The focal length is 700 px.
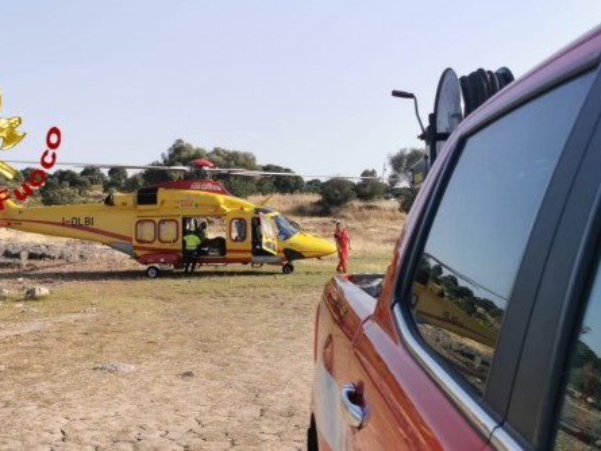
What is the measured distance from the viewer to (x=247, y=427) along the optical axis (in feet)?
18.4

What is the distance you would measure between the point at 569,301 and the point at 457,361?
0.50 m

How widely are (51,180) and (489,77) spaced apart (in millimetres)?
59334

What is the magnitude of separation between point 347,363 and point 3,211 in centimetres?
2082

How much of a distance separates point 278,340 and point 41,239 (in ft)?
101

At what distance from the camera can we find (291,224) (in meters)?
20.9

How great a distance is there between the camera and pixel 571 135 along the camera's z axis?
117 centimetres

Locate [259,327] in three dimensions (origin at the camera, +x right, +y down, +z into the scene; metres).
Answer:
(-0.62, 1.56, 10.77)

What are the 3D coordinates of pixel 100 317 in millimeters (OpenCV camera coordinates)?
(-3426, 1586, 12003)

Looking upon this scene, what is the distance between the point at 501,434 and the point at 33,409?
596 centimetres

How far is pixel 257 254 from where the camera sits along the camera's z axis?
1988 cm

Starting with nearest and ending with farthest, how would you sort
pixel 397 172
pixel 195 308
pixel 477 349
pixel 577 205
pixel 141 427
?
1. pixel 577 205
2. pixel 477 349
3. pixel 141 427
4. pixel 195 308
5. pixel 397 172

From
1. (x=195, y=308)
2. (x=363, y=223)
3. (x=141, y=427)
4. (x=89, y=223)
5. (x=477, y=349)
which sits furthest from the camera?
(x=363, y=223)

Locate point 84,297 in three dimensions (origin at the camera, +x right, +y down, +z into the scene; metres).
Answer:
(-4.60, 1.54, 14.90)

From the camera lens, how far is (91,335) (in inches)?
401

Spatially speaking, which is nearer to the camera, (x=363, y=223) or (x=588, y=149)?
(x=588, y=149)

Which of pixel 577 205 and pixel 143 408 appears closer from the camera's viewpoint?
pixel 577 205

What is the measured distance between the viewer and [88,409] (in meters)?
6.18

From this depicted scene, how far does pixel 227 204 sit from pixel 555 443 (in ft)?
62.6

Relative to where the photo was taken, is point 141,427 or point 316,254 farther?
point 316,254

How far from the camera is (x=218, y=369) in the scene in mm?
7823

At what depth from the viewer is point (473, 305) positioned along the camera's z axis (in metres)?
1.51

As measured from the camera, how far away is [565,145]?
119cm
